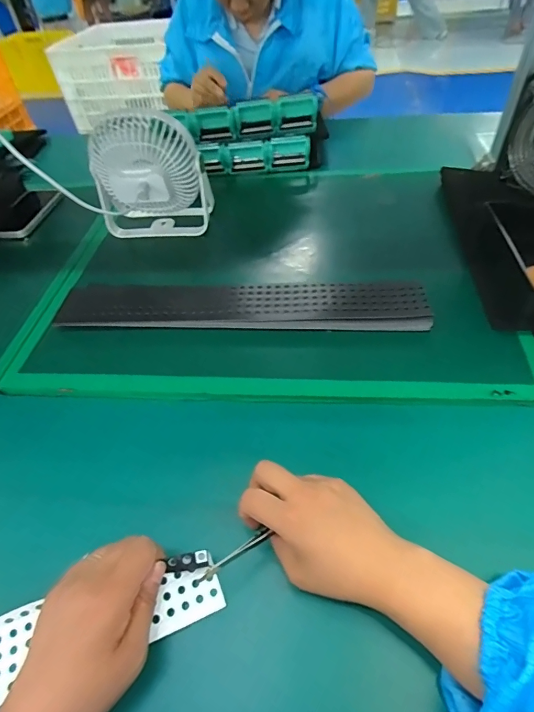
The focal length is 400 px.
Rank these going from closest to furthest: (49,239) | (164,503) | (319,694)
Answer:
(319,694) < (164,503) < (49,239)

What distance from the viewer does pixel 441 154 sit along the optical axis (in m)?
1.278

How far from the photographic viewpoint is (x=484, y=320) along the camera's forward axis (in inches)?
17.81

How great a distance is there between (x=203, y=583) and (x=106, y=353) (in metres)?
0.288

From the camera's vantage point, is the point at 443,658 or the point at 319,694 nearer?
the point at 443,658

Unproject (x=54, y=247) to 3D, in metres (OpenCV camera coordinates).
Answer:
(-0.348, -0.178, 0.651)

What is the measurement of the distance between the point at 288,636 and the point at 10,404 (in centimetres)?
36.8

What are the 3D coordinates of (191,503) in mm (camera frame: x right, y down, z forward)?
(-90, 176, 474)

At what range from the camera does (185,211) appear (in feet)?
2.000

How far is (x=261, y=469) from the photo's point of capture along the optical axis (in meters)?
0.328

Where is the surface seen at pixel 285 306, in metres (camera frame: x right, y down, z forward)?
(0.021, -0.059, 0.469)

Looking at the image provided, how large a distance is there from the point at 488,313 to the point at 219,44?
758mm

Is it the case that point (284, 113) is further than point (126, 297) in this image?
Yes

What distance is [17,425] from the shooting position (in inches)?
17.85

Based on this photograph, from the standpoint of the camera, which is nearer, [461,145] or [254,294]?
[254,294]

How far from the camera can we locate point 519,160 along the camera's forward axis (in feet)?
1.838

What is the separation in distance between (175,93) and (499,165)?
69.0 centimetres

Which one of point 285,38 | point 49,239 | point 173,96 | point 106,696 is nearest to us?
point 106,696

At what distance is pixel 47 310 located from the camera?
0.507m

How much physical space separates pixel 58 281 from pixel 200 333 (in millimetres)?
220

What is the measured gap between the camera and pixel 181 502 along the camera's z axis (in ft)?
1.567

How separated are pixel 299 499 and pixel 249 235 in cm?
58.9

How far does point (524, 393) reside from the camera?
38.7cm
